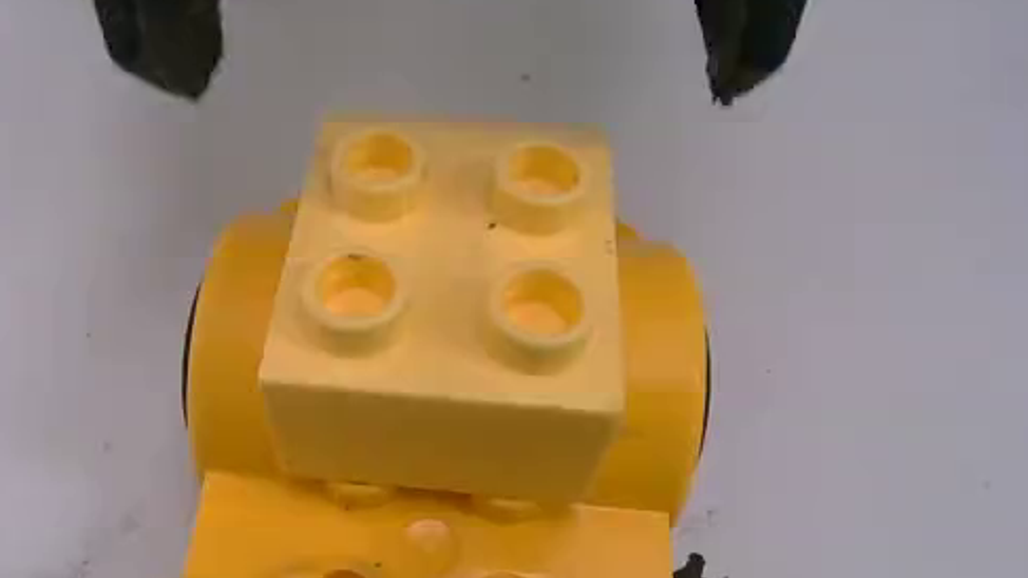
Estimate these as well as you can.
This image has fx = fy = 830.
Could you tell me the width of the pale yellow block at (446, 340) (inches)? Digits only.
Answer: 1.3
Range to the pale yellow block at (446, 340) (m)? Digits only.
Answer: 0.074
